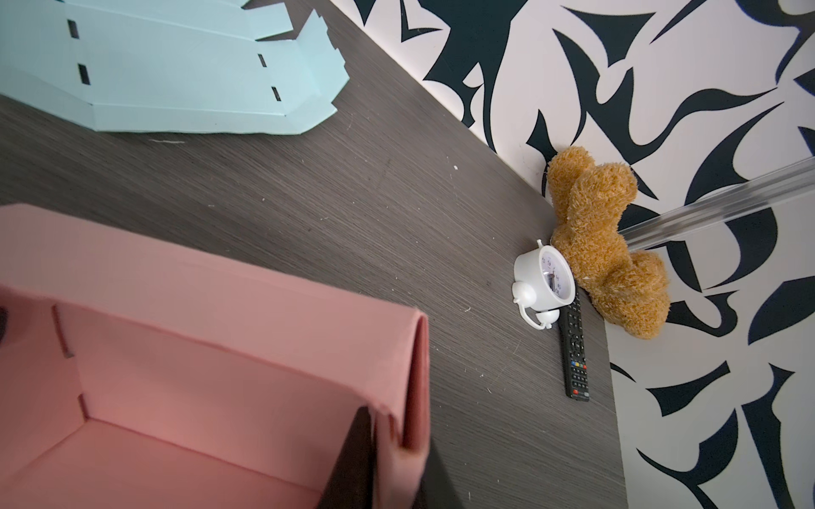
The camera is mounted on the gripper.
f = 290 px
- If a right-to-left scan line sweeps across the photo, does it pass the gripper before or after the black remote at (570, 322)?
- After
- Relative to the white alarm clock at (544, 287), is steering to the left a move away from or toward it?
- Away from
